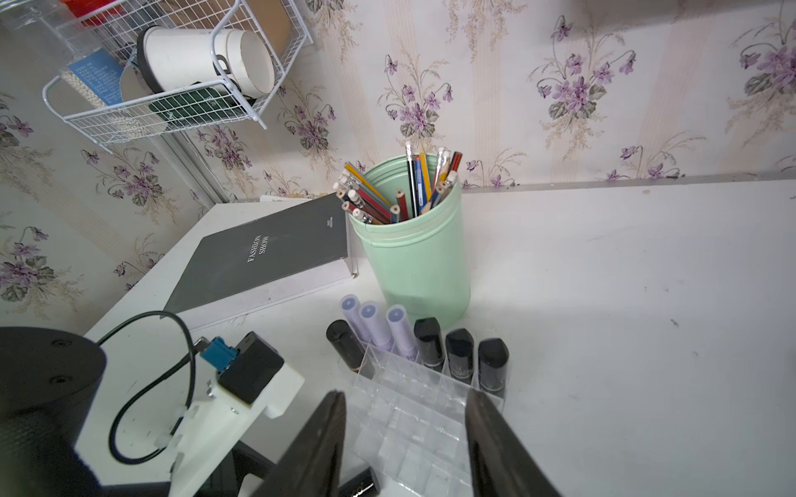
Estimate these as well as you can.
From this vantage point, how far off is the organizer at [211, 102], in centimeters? About 31.7 centimeters
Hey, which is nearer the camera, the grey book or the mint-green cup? The mint-green cup
